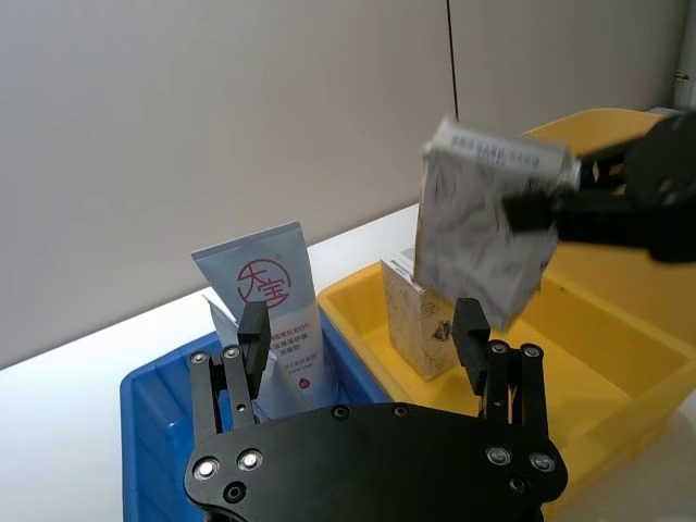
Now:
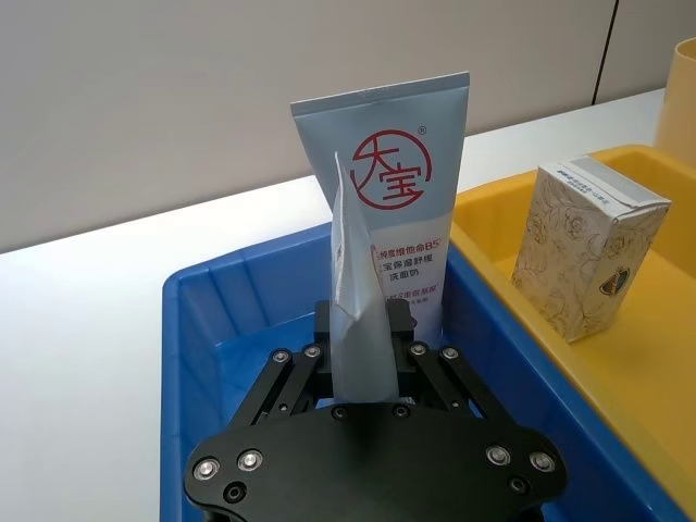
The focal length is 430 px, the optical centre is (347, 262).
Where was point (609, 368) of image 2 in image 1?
[456, 393]
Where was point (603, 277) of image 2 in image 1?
[430, 330]
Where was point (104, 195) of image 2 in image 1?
[67, 316]
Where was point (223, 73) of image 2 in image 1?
[158, 209]
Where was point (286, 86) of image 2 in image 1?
[210, 210]
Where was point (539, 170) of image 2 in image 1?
[381, 261]
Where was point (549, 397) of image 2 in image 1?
hidden
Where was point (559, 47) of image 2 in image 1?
[421, 149]
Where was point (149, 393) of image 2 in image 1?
[115, 474]
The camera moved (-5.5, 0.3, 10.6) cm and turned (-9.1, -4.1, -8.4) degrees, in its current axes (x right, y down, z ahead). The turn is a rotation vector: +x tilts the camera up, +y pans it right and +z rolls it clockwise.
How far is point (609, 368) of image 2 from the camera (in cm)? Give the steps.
In image 1: (456, 393)
Lens distortion: small
Without the rotation = (456, 393) rotated by (9.1, 4.1, 8.4) degrees = (469, 339)
Disparity in x = 469 - 609 = -140 px
Pixels from centre = 469 - 347 = 122 px
Depth = (focal length × move right - pixels from centre × move ahead) / disparity = (430 × (-5.5) - 122 × 10.6) / (-140) = (-2365 - 1293.2) / (-140) = -3658.2 / (-140) = 26.1 cm
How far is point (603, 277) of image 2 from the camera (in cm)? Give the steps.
In image 1: (430, 330)
Lens distortion: small
Without the rotation = (430, 330) rotated by (9.1, 4.1, 8.4) degrees = (455, 276)
Disparity in x = 455 - 603 = -148 px
Pixels from centre = 455 - 347 = 108 px
Depth = (focal length × move right - pixels from centre × move ahead) / disparity = (430 × (-5.5) - 108 × 10.6) / (-148) = (-2365 - 1144.8) / (-148) = -3509.8 / (-148) = 23.7 cm
